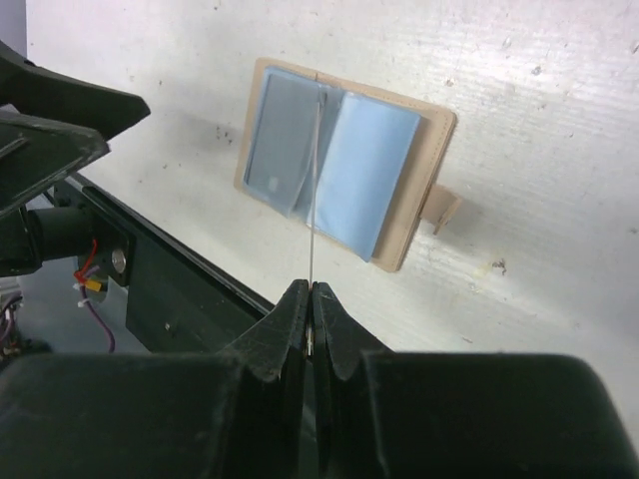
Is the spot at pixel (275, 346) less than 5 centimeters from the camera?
no
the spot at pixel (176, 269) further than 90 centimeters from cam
no
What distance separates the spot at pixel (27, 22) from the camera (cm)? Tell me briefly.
53.9 centimeters.
